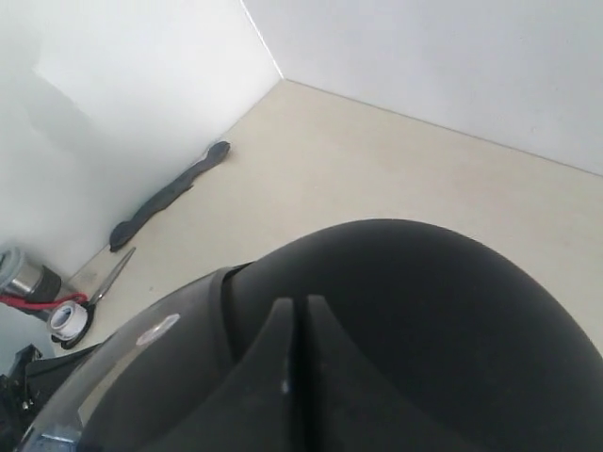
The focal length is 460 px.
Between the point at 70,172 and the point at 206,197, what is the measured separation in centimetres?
24.1

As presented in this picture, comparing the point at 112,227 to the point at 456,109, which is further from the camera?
the point at 112,227

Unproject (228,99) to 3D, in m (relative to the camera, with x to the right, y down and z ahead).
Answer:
(-0.150, -0.224, 0.975)

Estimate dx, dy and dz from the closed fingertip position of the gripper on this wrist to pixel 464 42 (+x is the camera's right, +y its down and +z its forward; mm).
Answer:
(195, -225, 434)

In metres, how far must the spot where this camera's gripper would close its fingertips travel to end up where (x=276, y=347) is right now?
0.03

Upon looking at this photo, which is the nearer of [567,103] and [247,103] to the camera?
[567,103]

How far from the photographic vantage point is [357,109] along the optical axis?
85.5cm

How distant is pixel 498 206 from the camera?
602 millimetres

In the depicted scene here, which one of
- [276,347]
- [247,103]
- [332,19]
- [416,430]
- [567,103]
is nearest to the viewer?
[416,430]

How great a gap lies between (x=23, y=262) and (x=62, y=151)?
198 millimetres

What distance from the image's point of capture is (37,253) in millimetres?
853

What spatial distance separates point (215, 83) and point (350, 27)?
1.129 ft

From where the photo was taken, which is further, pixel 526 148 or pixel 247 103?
pixel 247 103

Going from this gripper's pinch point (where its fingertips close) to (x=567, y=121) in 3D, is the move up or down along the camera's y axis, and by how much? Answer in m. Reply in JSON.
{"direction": "up", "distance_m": 0.129}

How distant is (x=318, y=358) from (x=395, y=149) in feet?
2.26

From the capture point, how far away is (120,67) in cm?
81.0

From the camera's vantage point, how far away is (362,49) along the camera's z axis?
72.1 centimetres

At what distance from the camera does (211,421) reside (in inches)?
2.62

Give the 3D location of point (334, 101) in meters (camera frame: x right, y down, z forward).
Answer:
(0.066, -0.204, 0.904)

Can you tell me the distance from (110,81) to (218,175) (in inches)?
9.86

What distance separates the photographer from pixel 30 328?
0.88 m

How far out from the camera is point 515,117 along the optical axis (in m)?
0.59

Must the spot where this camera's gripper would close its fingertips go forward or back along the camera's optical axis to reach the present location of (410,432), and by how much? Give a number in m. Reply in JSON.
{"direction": "back", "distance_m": 0.057}

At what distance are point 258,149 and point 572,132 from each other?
542 mm

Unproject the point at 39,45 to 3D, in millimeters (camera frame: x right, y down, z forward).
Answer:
(-401, -246, 720)

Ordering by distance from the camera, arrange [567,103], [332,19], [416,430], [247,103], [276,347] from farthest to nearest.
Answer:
1. [247,103]
2. [332,19]
3. [567,103]
4. [276,347]
5. [416,430]

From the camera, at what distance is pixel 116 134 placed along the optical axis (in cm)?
85.8
